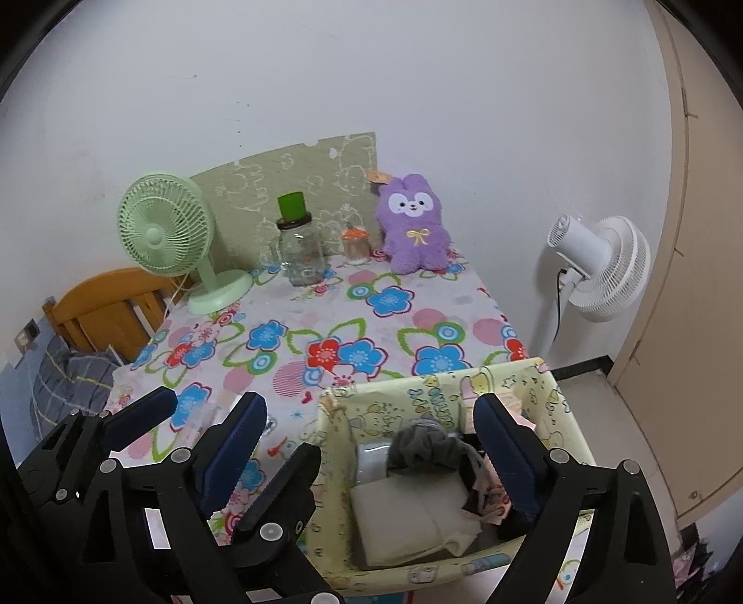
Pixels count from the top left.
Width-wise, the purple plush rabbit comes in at 4.7 in.
